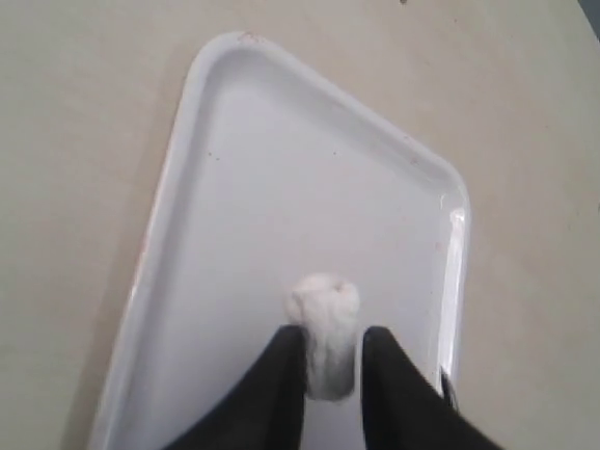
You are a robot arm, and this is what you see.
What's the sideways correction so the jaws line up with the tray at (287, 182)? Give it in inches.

Left by 0.8 inches.

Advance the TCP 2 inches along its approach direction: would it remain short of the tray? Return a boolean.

True

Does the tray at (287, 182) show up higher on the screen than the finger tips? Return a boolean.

True.

